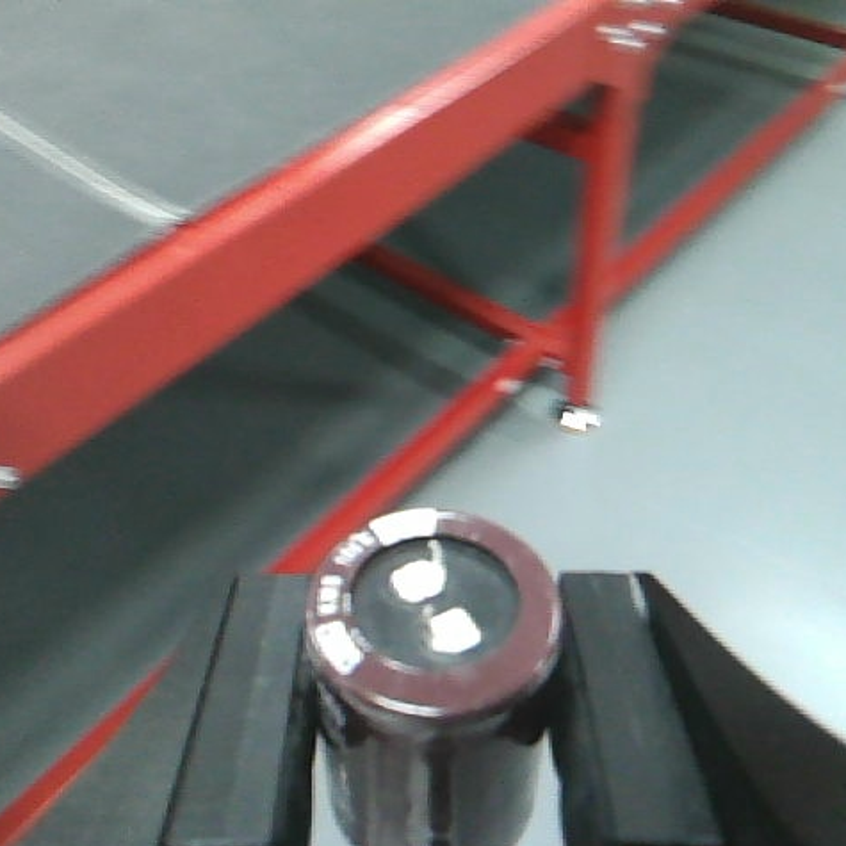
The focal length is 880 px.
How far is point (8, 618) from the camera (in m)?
1.33
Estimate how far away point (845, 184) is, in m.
1.92
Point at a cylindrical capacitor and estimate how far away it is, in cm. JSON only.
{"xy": [435, 606], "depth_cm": 10.7}
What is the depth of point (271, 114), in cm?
84.2
